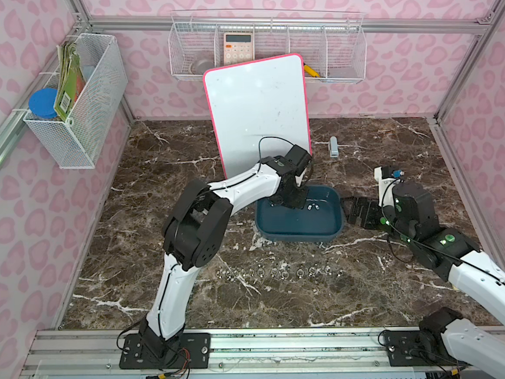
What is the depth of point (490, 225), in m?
1.001
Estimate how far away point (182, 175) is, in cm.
107.2
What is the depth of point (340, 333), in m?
0.779
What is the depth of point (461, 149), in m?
1.161
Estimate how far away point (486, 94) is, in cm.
103.3
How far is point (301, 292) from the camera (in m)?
0.837
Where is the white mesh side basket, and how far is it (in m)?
(78, 142), 0.742 m
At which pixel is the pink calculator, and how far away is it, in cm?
(238, 47), 96.1 cm
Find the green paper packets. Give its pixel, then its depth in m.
(76, 86), 0.747 m
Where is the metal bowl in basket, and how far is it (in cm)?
(197, 67), 94.7 cm
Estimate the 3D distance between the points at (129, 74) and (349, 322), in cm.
101.7
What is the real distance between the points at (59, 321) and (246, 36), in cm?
92.1
